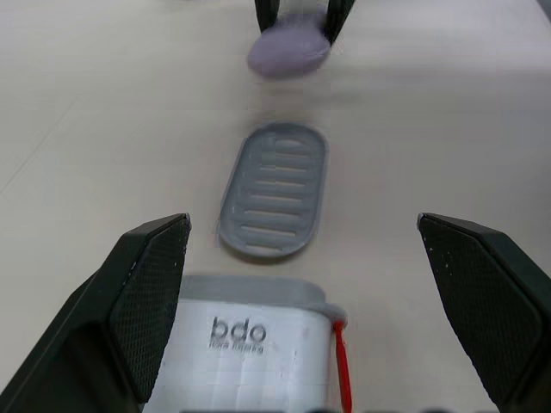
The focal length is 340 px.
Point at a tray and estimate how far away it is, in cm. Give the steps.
Location: (275, 188)
Opposite edges: (228, 184), (322, 195)
Size in the image = sqrt((322 - 228)^2 + (195 - 184)^2) = 95 px
Physical size ≈ 5.8 cm
Distance from the camera = focal length * physical size / size in the image = 340 * 5.8 / 95 = 20.8 cm
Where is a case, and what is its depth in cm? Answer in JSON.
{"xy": [255, 343], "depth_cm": 11.4}
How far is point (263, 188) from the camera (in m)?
0.205
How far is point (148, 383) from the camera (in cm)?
7.1
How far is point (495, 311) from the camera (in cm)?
6.8
